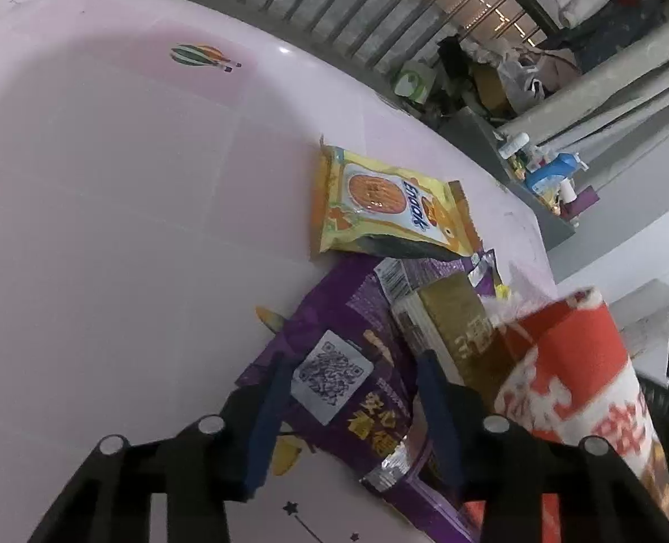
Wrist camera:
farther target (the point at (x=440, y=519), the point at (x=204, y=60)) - The point at (x=204, y=60).
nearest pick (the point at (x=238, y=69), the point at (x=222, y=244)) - The point at (x=222, y=244).
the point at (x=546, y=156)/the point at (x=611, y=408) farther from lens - The point at (x=546, y=156).
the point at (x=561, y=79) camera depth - 104.4 centimetres.
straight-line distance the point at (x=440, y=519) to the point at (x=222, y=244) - 15.0 centimetres.
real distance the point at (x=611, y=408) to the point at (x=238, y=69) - 29.1 centimetres.
